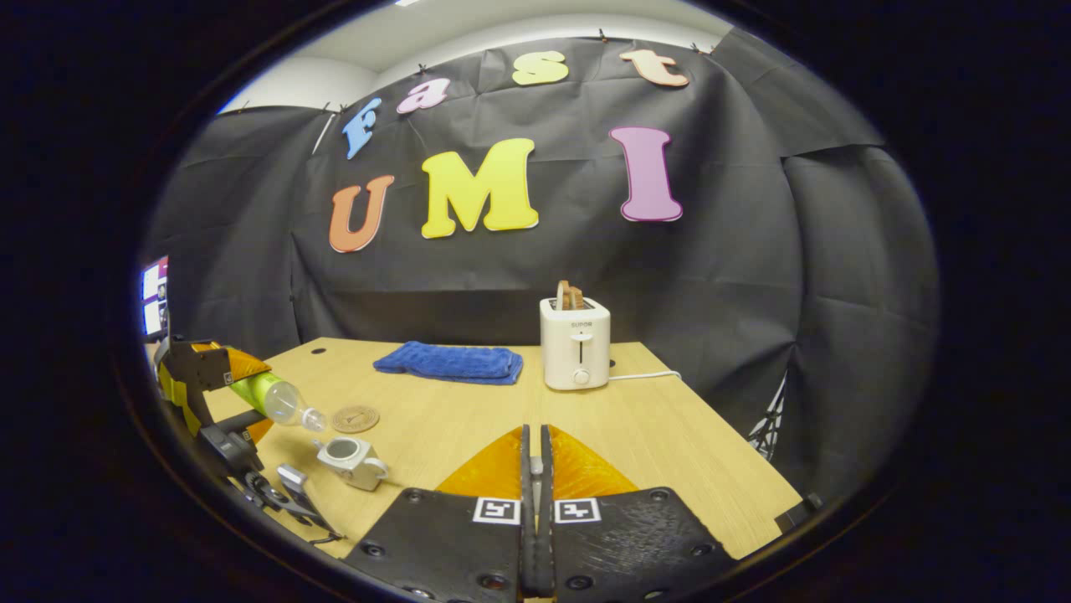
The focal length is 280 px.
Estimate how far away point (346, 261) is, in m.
0.82
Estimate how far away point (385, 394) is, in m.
0.49
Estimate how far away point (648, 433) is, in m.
0.34
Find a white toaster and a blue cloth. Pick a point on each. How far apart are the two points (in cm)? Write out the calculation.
White toaster: at (574, 329), depth ≈ 46.7 cm
Blue cloth: at (470, 365), depth ≈ 60.6 cm
Difference across the image ≈ 22.8 cm
Depth difference = 60.6 − 46.7 = 13.9 cm
Straight-line distance = √(difference across the image² + depth difference²) = √(22.8² + 13.9²) = 26.7 cm
